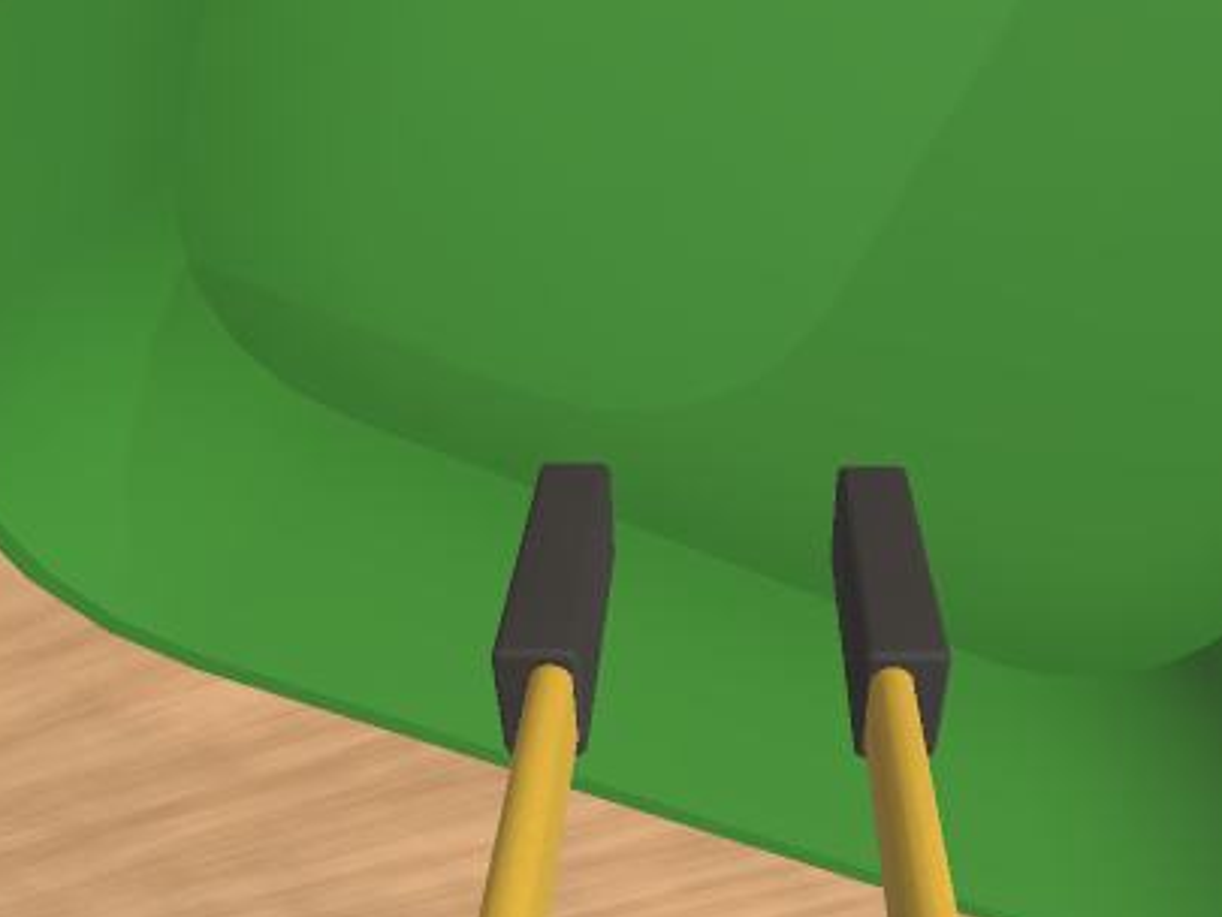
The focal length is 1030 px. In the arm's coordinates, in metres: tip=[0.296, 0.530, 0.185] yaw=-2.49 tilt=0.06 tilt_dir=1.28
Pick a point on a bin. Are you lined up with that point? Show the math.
Bin: pixel (840, 173)
Where the gripper would land: (750, 182)
Gap right in the image ≈ 0.017 m
Gap up in the image ≈ 0.002 m
Image right, in the arm's axes = (cos(yaw), sin(yaw)) = (cos(-2.49), sin(-2.49)) = (-0.795, -0.606)
Image up, in the arm's axes = (-sin(yaw), cos(yaw)) = (0.606, -0.795)
Move = gap right × image right + gap up × image up = 0.017 × (-0.795, -0.606) + 0.002 × (0.606, -0.795) = (-0.012, -0.012) m
Target = tip + move = (0.296, 0.530) + (-0.012, -0.012) = (0.284, 0.518) m
Length of the move = √((-0.012)² + (-0.012)²) = 0.017 m
Lined up (within 0.02 m)? 0.017 < 0.02, so yes
